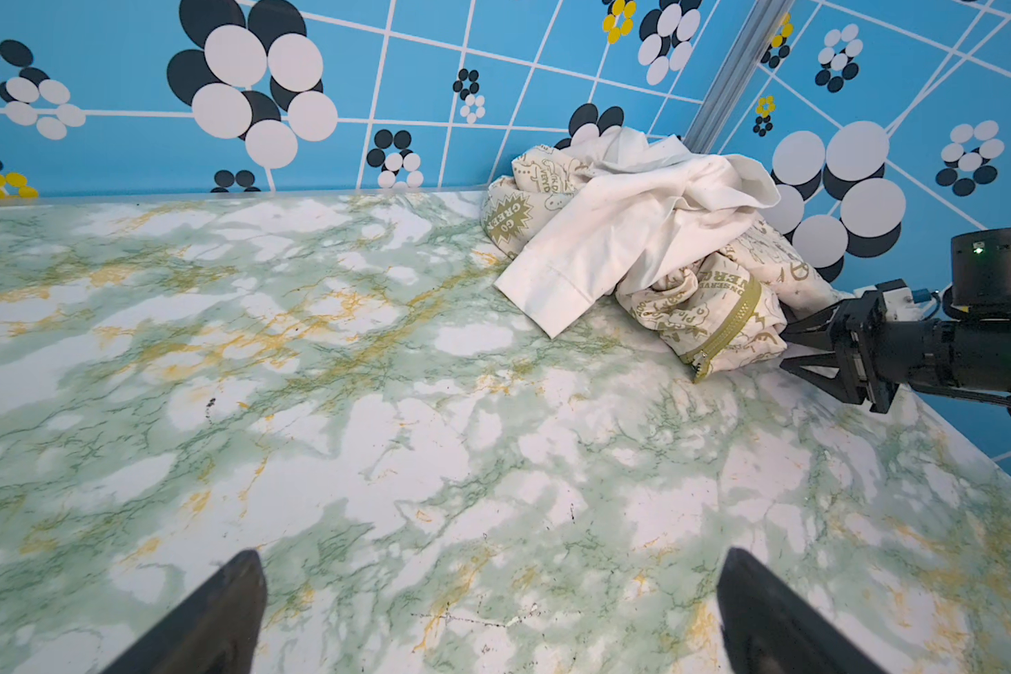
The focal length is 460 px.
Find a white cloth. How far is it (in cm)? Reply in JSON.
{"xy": [664, 203], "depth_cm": 51.3}
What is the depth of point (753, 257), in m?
0.51
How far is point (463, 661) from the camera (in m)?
0.28
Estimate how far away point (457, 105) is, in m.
0.62
